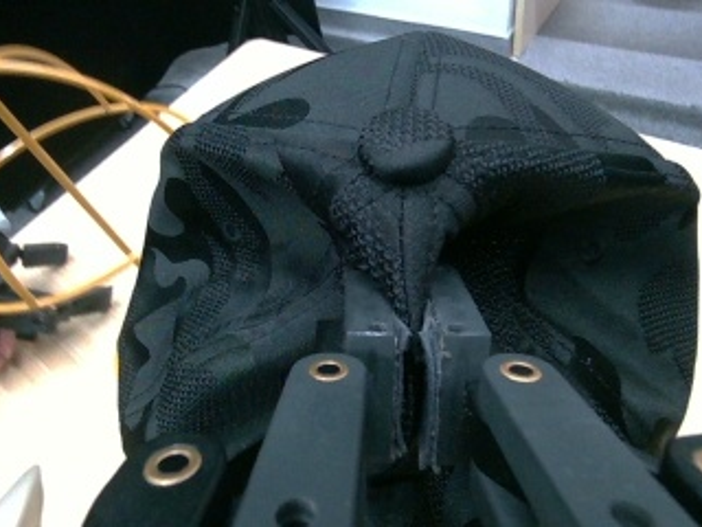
So how far away from us is the black cap at [409, 220] in this picture in cm? Tell me briefly.
8.7 cm, roughly.
So how far away from us is point [406, 29] in this picture in cm? Tell me briefly.
164.9 cm, roughly.
So how far away from us is point [145, 132] in this picture in cm? Tell me briefly.
62.6 cm, roughly.
So how far away from us is point [12, 31] in this picture in cm? Tell me briefly.
122.4 cm, roughly.
So how far away from us is point [295, 135] in this picture in cm? Tell me briefly.
10.1 cm, roughly.
So how far away from us is point [246, 159] in this picture in cm? Tell me briefly.
10.1 cm, roughly.
Tell me the distance from the camera to point [1, 389]. (in cm) Tell me briefly.
Looks like 42.9 cm.
